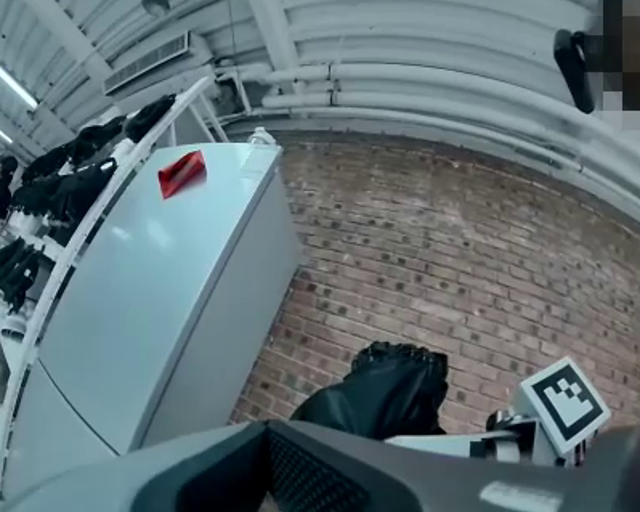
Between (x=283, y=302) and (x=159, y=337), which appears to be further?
(x=283, y=302)

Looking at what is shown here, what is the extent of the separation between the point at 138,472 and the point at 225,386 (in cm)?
77.1

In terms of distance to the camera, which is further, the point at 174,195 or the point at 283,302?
the point at 283,302

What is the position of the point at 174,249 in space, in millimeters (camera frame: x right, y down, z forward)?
(-343, -27, 514)

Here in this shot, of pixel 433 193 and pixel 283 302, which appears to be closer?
pixel 283 302

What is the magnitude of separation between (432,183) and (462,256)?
18.12 inches

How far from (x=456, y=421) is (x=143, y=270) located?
3.799 feet

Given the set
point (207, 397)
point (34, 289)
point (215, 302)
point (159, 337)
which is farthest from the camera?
point (34, 289)

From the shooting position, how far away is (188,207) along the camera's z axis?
57.6 cm

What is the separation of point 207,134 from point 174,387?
1192mm

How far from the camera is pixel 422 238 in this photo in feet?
3.887

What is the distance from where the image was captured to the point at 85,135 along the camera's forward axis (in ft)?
3.207

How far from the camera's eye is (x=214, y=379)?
0.594m

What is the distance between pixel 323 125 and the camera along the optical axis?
5.782 feet

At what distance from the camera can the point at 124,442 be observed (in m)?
0.288

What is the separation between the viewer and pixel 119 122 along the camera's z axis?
0.979 m

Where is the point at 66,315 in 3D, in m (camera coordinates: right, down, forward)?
(-0.729, 0.141, 0.450)

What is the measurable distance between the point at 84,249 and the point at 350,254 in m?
1.099

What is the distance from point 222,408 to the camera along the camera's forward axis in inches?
27.08

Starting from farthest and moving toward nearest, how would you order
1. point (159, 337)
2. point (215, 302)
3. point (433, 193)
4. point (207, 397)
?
point (433, 193)
point (207, 397)
point (215, 302)
point (159, 337)

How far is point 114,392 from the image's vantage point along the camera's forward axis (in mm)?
341

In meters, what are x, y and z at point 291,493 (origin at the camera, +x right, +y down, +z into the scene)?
(-0.006, 0.098, 0.072)

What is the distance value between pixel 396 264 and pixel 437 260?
0.614 ft
